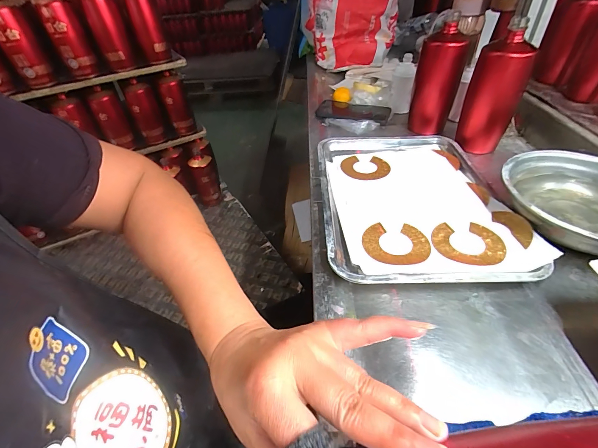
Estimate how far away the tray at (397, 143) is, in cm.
46.5
